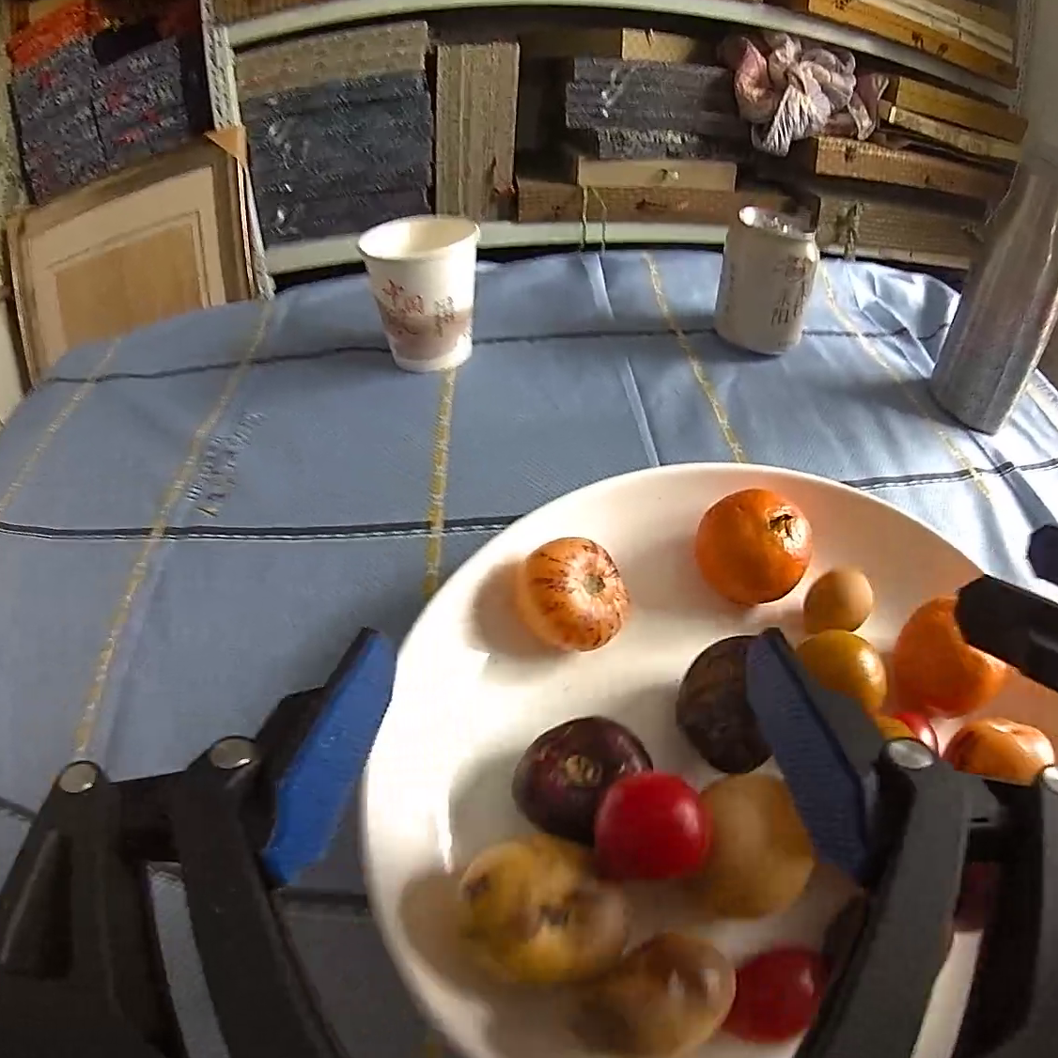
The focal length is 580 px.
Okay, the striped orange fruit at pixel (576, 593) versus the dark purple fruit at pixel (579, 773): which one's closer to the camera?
I'd say the dark purple fruit.
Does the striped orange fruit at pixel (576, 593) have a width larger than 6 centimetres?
no
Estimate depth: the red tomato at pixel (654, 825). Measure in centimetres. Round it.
Looks like 12 centimetres.
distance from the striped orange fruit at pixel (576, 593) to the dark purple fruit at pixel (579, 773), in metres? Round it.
It's about 0.06 metres.
